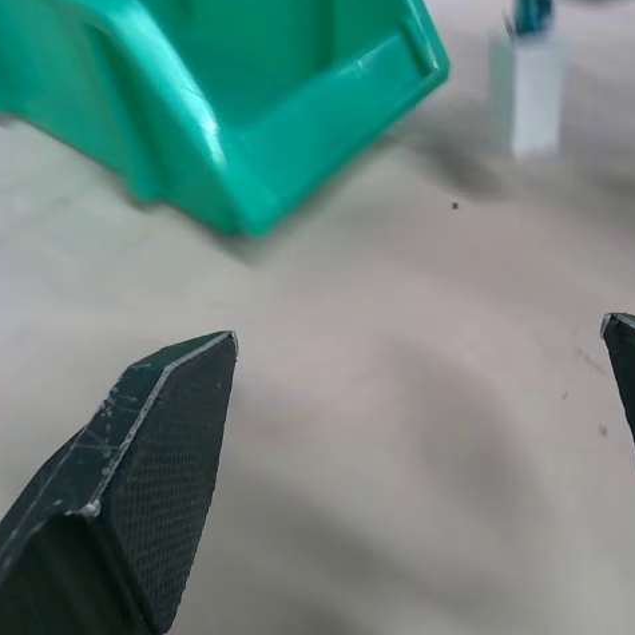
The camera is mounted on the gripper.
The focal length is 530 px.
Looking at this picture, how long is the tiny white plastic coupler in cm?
~3.9cm.
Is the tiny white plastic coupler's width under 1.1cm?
Nope.
